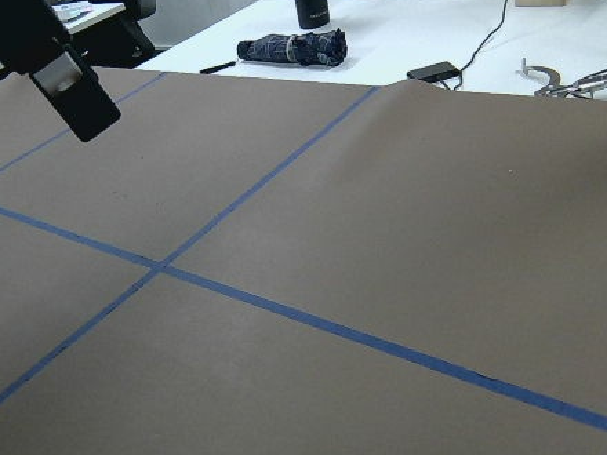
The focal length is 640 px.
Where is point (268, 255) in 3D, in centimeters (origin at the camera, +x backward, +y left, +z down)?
(-56.1, 3.1, 2.5)

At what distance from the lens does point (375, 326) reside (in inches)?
18.26

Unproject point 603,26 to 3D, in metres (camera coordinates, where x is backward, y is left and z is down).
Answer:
(-1.099, -0.493, -0.331)

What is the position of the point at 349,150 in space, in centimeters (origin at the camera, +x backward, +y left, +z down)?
(-69.6, -4.9, -8.3)

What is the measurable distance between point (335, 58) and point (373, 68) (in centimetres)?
8.1

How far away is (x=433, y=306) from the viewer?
47.0cm

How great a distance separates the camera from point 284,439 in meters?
0.39

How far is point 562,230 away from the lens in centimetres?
51.5

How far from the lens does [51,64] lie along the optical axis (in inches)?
10.19

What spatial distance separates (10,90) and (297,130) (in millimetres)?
683

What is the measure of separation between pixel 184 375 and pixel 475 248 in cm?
24.8

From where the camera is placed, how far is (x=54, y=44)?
0.26m

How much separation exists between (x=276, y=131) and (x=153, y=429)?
44.0 cm

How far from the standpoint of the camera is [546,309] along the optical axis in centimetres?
44.7

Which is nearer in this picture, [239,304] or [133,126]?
[239,304]

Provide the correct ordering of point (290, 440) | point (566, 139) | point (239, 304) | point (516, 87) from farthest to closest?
point (516, 87) > point (566, 139) > point (239, 304) > point (290, 440)

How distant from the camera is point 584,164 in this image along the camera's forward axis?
586 mm

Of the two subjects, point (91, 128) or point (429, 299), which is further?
point (429, 299)

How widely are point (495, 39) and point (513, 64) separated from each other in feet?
0.41

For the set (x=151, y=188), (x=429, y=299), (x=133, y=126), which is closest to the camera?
(x=429, y=299)

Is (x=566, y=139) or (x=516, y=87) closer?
(x=566, y=139)

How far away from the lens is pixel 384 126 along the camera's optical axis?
28.58 inches

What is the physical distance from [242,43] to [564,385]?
3.612 feet
